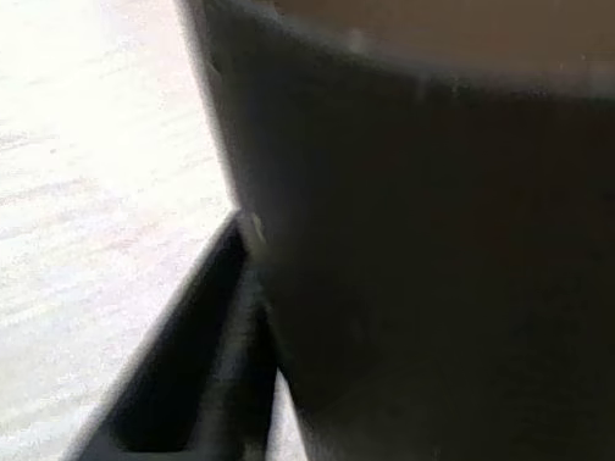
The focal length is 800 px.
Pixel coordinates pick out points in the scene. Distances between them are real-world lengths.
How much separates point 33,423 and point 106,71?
0.184 m

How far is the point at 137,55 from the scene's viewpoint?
0.348 m

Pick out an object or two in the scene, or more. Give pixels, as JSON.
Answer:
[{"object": "cup", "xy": [528, 284]}]

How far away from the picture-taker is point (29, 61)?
0.354 meters

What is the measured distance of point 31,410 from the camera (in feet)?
0.631

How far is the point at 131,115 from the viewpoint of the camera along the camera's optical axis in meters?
0.304

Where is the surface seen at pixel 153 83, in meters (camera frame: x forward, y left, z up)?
(0.325, 0.059, 0.057)

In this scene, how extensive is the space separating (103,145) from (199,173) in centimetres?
4.4

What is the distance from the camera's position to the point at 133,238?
0.243 meters

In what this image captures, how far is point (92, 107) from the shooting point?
313 millimetres

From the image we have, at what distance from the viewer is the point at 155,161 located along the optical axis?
0.907 ft

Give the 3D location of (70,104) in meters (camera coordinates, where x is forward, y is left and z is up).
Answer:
(0.317, 0.087, 0.047)

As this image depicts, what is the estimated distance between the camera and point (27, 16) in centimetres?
39.5
